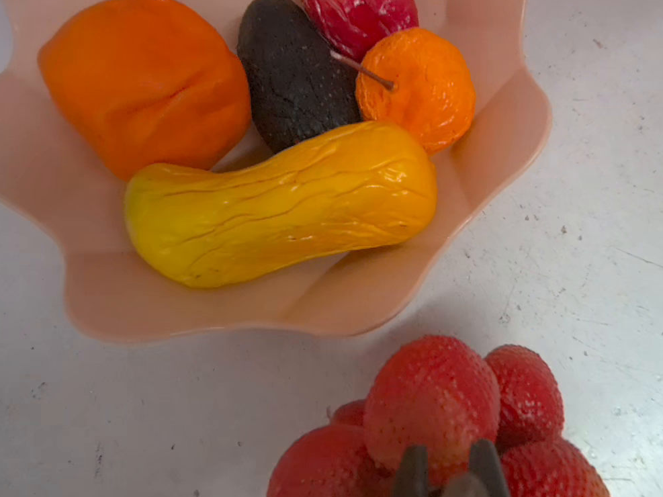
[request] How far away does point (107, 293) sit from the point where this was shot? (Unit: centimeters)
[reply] around 19.7 centimeters
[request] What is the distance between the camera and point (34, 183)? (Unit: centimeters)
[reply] around 21.8 centimeters
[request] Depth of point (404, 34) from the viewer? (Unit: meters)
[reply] around 0.191 meters
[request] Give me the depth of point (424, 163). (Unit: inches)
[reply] around 6.9 inches
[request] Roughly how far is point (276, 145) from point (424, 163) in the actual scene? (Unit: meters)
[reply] around 0.074 meters
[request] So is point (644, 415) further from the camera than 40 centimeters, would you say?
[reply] no
